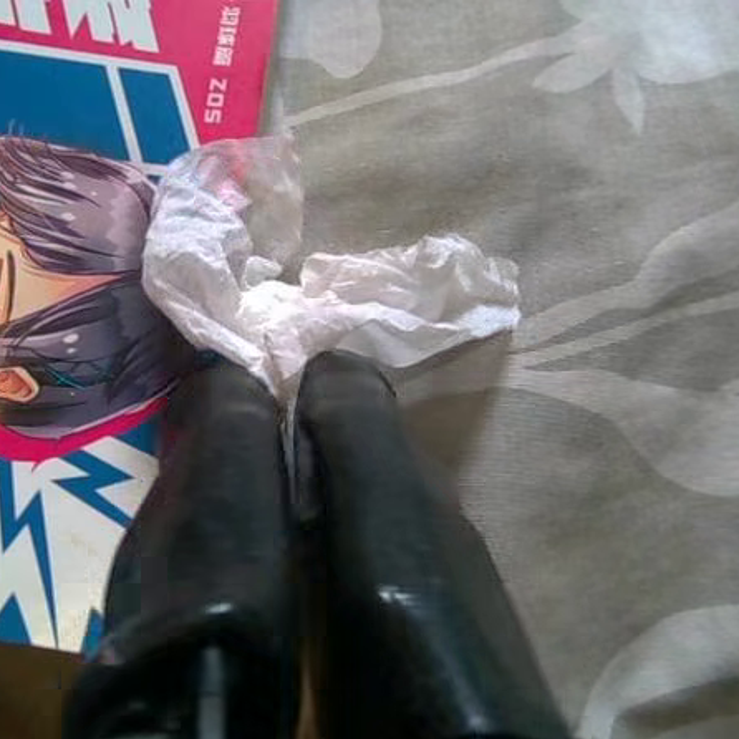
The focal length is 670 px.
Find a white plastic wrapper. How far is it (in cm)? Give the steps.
Position in the image: (224, 274)
Edges: (156, 197), (436, 352)
Size in the image = √((436 - 156)² + (352 - 197)²) = 320 px
Real size ≈ 5.4 cm
Depth = focal length · real size / size in the image = 670 · 5.4 / 320 = 11.3 cm
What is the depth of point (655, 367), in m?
0.111
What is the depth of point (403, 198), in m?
0.115
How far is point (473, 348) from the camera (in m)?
0.115
